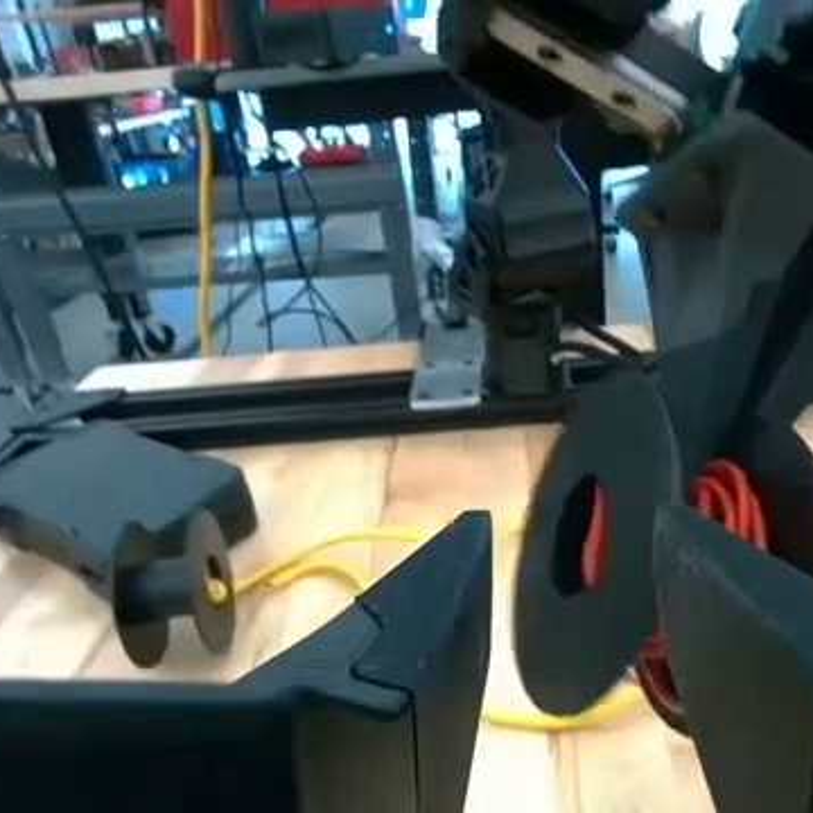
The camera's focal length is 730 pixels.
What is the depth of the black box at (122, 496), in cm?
43.2
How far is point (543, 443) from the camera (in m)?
0.496
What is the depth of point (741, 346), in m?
0.161
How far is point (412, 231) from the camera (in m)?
2.050
